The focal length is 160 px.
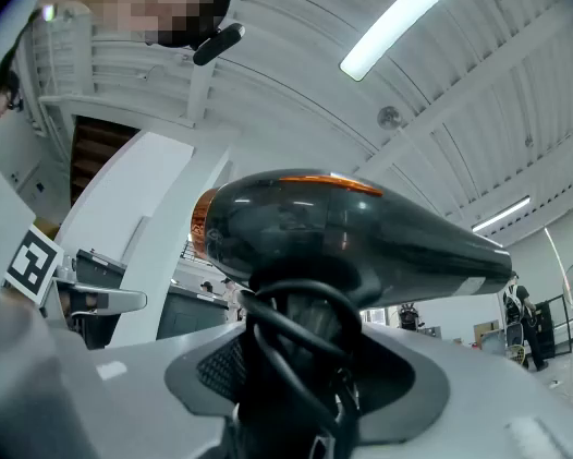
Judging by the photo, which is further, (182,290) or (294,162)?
(294,162)

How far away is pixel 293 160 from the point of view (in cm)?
183.2

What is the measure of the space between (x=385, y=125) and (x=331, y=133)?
1.961 feet

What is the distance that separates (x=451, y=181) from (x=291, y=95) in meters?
2.273

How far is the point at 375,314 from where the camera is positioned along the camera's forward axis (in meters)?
4.934

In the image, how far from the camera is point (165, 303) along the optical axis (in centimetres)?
93.4

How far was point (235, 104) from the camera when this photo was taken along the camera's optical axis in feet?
4.446

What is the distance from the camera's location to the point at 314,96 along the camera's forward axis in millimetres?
1232

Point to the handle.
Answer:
(301, 382)

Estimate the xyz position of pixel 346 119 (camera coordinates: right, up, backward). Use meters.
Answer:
(0.553, 1.064, -1.352)

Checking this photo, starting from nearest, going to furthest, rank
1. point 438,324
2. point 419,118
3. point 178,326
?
point 178,326 → point 419,118 → point 438,324

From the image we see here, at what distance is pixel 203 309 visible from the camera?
3.409ft

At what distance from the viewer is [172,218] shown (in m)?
0.944

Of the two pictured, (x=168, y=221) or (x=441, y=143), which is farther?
(x=441, y=143)

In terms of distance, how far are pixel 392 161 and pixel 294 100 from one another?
1137 mm

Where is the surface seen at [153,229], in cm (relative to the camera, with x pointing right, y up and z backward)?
(-81.6, 1.0, -87.0)

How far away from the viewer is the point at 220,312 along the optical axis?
3.805 ft

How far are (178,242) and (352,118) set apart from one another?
1.757 metres
